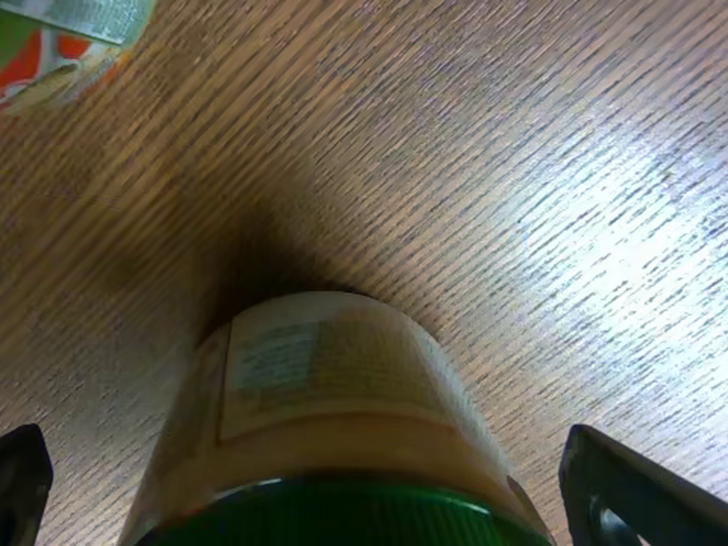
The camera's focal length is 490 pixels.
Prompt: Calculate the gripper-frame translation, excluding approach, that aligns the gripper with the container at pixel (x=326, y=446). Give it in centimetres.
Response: 0.2 cm right / 2.5 cm up.

